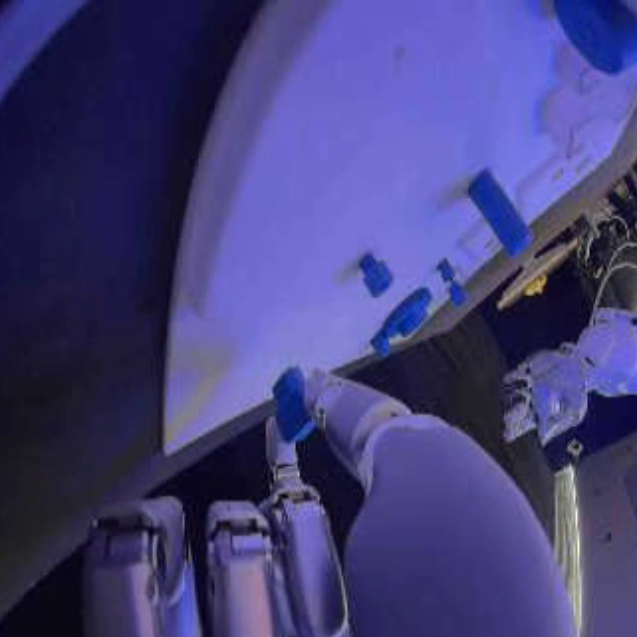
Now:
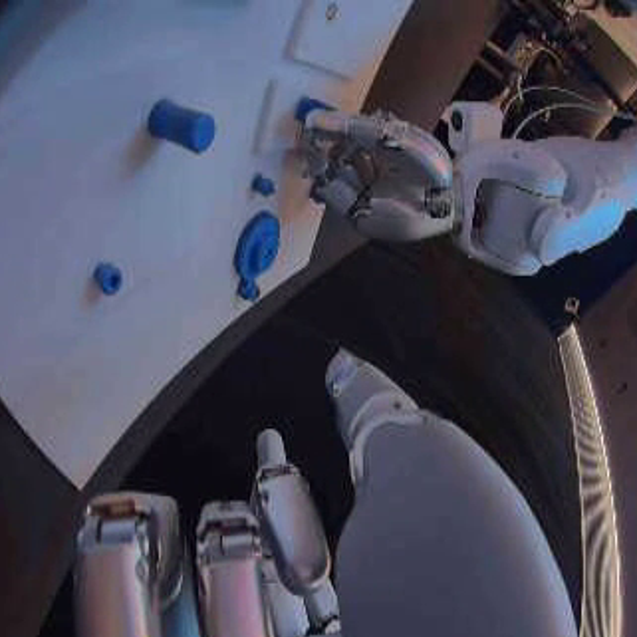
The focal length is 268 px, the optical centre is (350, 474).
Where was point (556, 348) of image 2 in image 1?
[552, 483]
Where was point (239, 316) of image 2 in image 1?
[354, 359]
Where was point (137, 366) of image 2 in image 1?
[288, 360]
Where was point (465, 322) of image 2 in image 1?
[483, 434]
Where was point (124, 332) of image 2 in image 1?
[309, 321]
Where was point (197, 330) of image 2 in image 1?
[332, 355]
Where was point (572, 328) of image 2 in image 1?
[570, 469]
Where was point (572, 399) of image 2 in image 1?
[557, 535]
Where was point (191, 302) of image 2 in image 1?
[350, 330]
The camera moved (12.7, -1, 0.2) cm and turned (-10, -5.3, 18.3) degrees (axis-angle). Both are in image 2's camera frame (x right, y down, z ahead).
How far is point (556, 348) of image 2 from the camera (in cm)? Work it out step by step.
In image 1: (552, 483)
Lens distortion: too large to triangulate
Depth ≈ 179.0 cm
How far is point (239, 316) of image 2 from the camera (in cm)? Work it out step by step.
In image 1: (354, 359)
Lens distortion: too large to triangulate
Depth ≈ 29.5 cm
